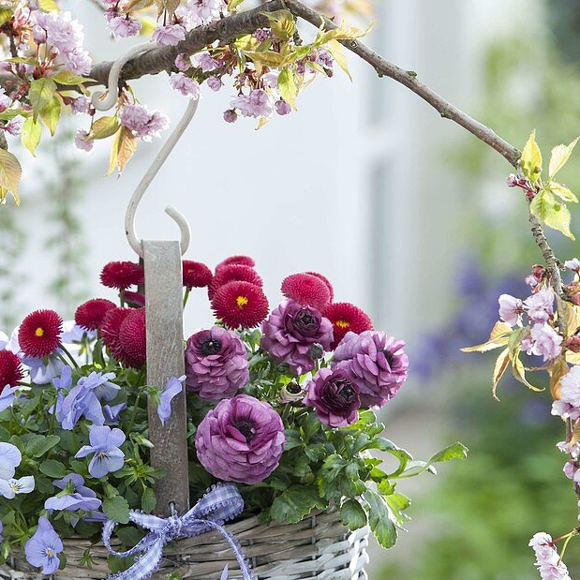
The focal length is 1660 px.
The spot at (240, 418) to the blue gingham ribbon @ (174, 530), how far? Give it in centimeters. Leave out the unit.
8.3
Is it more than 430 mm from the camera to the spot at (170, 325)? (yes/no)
Yes
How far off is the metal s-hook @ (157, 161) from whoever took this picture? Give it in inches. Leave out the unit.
42.0
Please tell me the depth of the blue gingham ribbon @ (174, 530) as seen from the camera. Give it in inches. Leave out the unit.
41.4
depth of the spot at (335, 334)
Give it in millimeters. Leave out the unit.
1124
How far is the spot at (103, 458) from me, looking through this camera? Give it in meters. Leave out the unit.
1.055
